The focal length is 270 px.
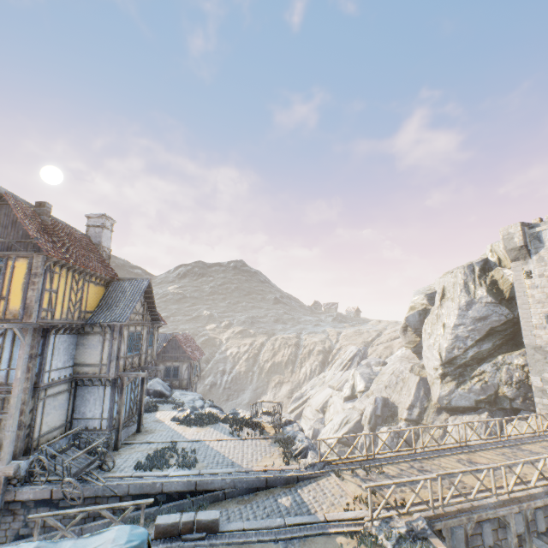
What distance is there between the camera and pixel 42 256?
40.5ft

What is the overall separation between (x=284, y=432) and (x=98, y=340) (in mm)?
12764

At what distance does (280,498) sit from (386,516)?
174 inches

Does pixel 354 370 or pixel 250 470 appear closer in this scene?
pixel 250 470

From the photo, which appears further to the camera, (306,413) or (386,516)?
(306,413)

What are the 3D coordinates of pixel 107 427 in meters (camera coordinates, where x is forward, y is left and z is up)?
(15.42, 9.37, -8.65)

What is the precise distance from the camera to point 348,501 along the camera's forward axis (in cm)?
1080

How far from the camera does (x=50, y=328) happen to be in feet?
44.7

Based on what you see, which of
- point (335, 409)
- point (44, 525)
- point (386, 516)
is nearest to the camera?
point (386, 516)

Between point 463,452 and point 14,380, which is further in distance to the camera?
point 463,452

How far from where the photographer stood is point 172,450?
49.2ft

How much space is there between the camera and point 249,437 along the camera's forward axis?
16984 millimetres

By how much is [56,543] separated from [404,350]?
42527 millimetres

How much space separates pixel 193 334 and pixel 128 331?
62.6 m

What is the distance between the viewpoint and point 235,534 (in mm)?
8977

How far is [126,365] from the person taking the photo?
54.7ft

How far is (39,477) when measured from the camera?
38.8 ft

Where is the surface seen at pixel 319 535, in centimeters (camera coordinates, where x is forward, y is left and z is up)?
(902, -151, -861)

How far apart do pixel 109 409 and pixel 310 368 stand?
47274 mm

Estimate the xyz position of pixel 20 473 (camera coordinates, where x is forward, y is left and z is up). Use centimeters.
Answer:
(1179, 1089, -857)

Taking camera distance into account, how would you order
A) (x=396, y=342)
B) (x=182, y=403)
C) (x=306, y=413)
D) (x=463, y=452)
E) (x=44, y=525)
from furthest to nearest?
(x=396, y=342) > (x=306, y=413) > (x=182, y=403) > (x=463, y=452) > (x=44, y=525)

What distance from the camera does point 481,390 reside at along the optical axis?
24.4 metres

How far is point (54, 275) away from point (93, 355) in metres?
5.30
